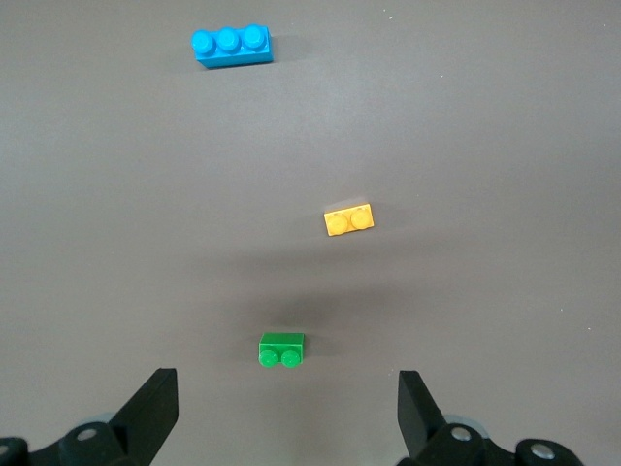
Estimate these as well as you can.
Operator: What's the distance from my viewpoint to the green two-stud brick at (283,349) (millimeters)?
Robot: 535 millimeters
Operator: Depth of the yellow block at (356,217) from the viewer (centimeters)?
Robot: 49.2 centimeters
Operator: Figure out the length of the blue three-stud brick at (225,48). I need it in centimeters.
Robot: 9.5 centimeters
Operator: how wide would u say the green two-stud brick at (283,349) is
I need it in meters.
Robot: 0.062 meters
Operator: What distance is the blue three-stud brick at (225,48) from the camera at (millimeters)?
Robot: 456 millimeters
